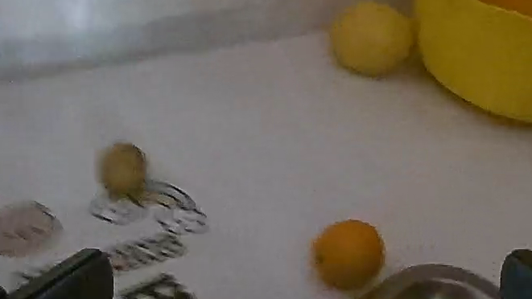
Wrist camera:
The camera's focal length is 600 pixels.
Q: With scissors working down from the picture's top, which of the small orange at (350, 247) or the lemon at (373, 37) do they reach first?
A: the lemon
Q: Would turning the camera left swing it toward or away from the lemon?
A: away from
Q: Suppose the arm on whichever side of the frame is closer handles the lemon. Is that the left-side arm?
A: no
Q: Moving straight from the camera at a steady speed, which of the small orange at (350, 247) or the lemon would be reached sooner?
A: the small orange
